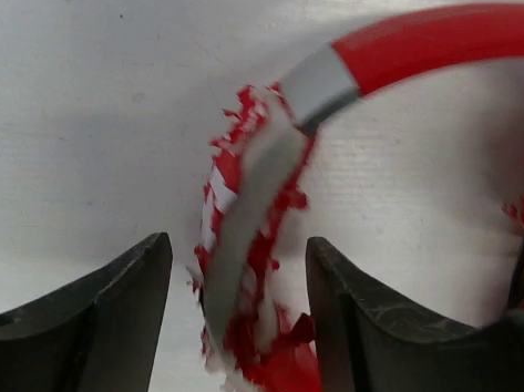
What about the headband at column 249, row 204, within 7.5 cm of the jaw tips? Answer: Yes.
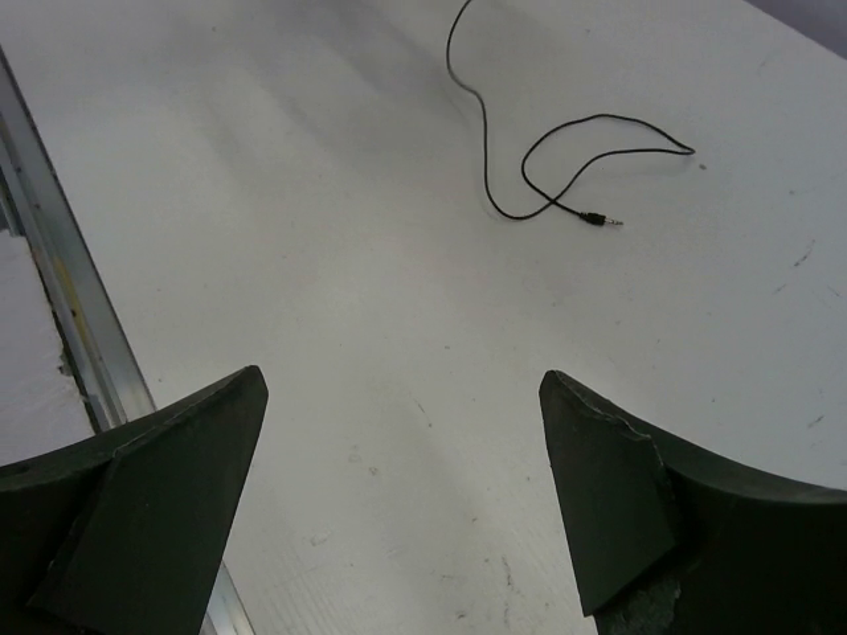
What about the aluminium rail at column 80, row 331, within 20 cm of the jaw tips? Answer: No.
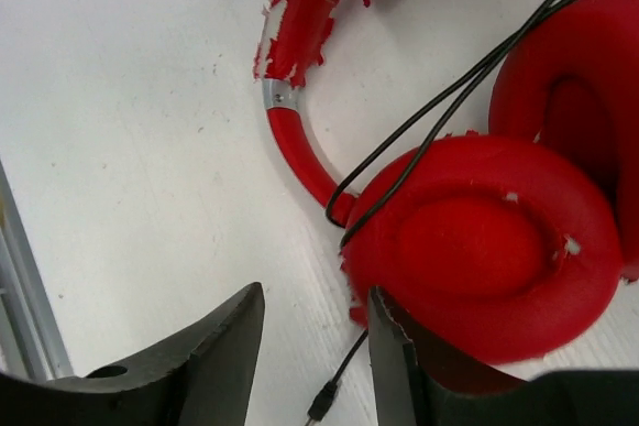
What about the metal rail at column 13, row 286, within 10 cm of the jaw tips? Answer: No.
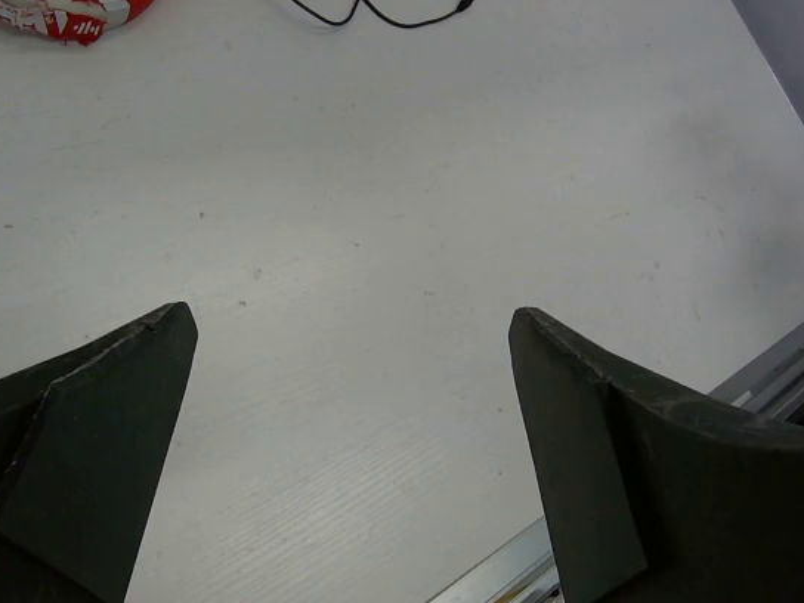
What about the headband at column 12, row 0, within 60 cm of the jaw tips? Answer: Yes.
